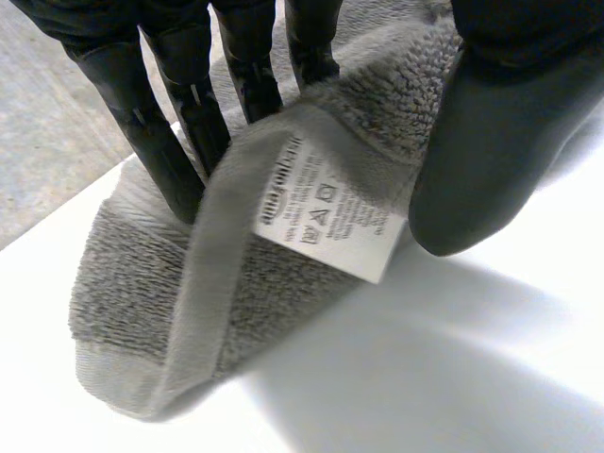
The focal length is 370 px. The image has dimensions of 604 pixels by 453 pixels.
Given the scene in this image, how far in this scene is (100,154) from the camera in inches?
23.78

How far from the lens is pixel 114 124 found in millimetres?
609

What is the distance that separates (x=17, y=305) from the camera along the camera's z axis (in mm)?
365

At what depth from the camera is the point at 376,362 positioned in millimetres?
227

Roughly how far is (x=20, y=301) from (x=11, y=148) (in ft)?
0.939

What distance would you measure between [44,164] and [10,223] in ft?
0.328

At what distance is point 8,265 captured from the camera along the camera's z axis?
46.5 centimetres

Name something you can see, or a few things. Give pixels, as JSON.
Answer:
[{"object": "towel", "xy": [133, 284]}]

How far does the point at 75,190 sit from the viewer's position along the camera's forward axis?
0.590 m

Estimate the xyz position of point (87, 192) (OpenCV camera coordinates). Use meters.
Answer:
(-0.335, -0.057, 0.573)

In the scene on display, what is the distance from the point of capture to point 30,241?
1.668 feet

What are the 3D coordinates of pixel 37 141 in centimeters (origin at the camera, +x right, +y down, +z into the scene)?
(-39.8, -13.3, 55.0)

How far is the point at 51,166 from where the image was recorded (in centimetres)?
56.6

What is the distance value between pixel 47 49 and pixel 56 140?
129 millimetres

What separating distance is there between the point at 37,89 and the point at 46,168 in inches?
4.53
